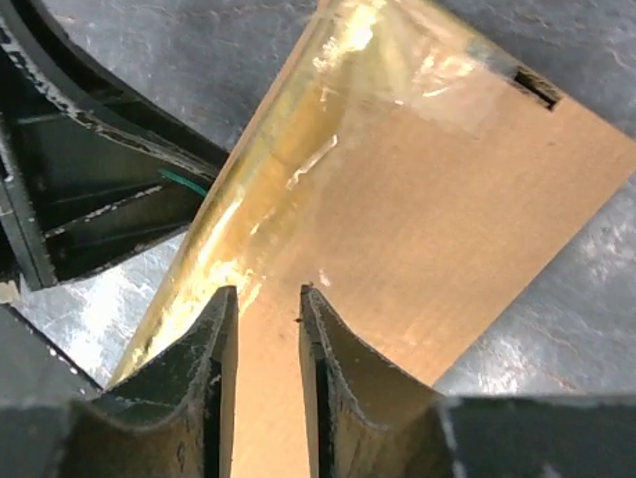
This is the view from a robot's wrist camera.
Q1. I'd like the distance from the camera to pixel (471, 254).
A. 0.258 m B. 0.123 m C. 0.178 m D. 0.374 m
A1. C.

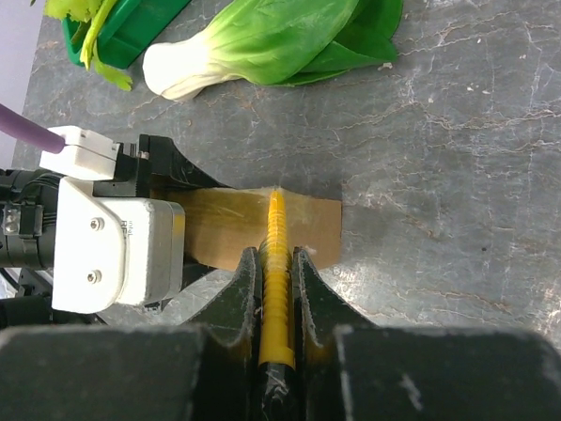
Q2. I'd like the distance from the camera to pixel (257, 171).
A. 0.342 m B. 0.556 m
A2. A.

